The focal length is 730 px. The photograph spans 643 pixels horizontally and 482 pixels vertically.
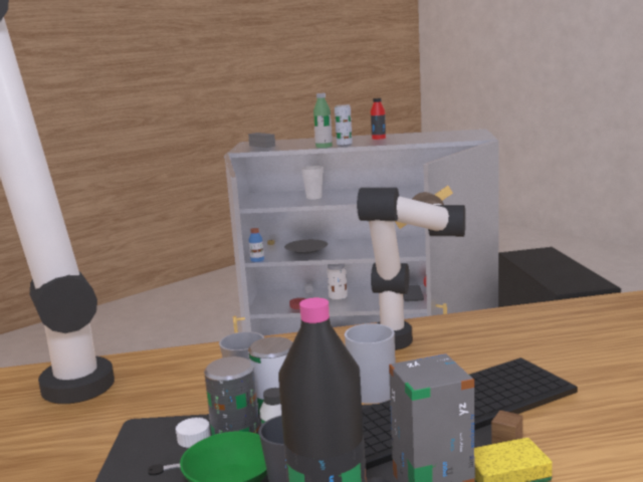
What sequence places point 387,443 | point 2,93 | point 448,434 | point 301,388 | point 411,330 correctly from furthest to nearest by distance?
point 411,330 > point 2,93 > point 387,443 > point 448,434 > point 301,388

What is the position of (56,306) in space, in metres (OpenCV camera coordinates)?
(-0.434, 0.108, 1.197)

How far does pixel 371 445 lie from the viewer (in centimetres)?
103.0

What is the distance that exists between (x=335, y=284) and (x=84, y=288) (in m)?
1.539

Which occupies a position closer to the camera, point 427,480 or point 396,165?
point 427,480

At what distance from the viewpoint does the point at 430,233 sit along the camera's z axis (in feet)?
4.358

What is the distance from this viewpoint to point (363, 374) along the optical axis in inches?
45.90

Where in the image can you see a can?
[231, 396]

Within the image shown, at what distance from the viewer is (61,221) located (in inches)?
47.41

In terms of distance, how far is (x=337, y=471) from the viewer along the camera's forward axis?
767 mm

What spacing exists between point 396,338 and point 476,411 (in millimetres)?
280

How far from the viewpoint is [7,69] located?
1.105 meters

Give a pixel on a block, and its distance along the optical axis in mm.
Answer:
(506, 427), 1007 mm

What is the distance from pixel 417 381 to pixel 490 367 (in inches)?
17.53

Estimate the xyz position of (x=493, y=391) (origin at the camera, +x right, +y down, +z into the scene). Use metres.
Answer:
(0.273, 0.238, 1.156)

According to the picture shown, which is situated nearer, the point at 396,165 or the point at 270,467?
the point at 270,467

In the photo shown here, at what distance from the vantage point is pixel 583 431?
106.0 centimetres

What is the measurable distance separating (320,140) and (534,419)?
151.0 centimetres

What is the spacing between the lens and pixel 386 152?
2.671 m

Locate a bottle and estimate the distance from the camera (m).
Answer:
(320,403), 0.743 m

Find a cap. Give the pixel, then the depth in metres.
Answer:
[192, 431], 1.089 metres
